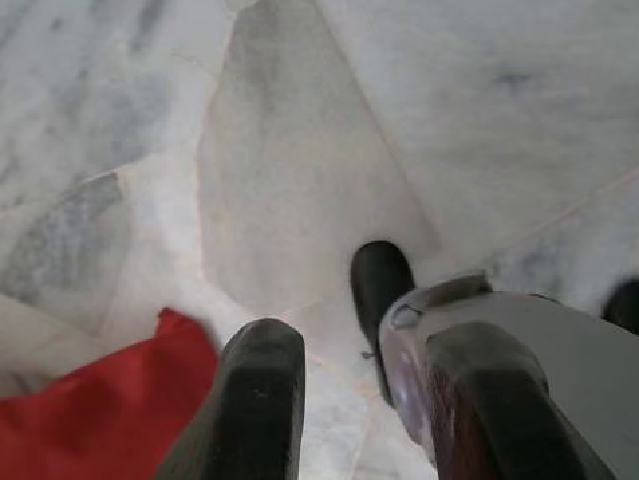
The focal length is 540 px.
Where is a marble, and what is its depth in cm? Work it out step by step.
Position in the image: (302, 181)
Edges: (225, 64), (336, 287)
Apparent size = √((336 - 225)² + (287 - 64)²) = 249 px
True size ≈ 28.2 cm
Depth = focal length · true size / apparent size = 540 · 28.2 / 249 = 61.2 cm
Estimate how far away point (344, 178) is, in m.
0.62
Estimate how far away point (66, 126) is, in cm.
62.8
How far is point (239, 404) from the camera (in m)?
0.07
